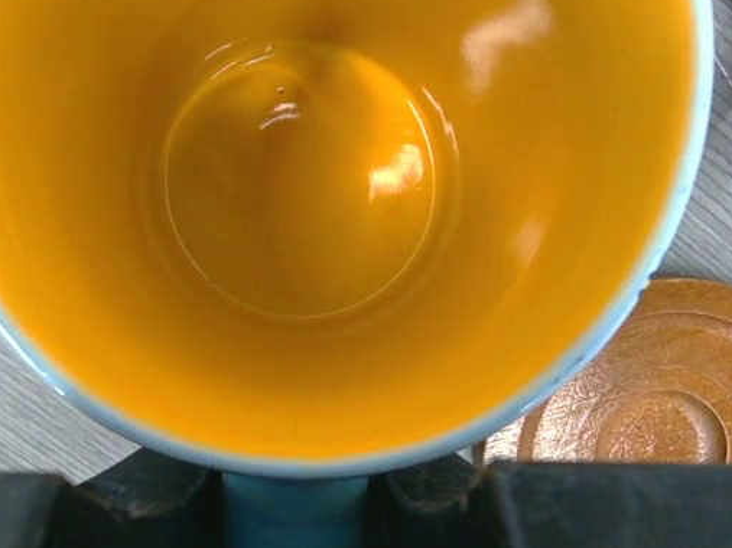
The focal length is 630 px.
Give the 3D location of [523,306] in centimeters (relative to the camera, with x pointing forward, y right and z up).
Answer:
(8.6, 2.1, -0.4)

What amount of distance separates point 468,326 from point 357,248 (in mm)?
60

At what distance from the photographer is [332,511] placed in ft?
0.129

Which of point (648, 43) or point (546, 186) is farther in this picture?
point (546, 186)

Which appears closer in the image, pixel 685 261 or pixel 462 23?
pixel 462 23

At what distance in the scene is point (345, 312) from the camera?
150 millimetres

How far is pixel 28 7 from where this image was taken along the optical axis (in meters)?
0.079

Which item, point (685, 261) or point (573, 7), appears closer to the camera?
point (573, 7)

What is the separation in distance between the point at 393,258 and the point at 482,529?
12.1 cm

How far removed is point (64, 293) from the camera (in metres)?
0.077

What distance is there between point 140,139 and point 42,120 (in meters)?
0.041

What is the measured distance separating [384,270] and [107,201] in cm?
6.8

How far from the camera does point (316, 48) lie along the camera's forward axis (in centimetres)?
14.7

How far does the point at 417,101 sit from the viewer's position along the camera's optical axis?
0.148 meters

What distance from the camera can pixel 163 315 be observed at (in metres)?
0.105

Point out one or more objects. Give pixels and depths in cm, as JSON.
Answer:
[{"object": "blue mug", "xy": [303, 202], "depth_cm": 15.1}]

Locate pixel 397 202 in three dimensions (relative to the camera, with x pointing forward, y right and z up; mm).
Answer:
(152, 7, 17)

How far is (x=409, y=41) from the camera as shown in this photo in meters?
0.133
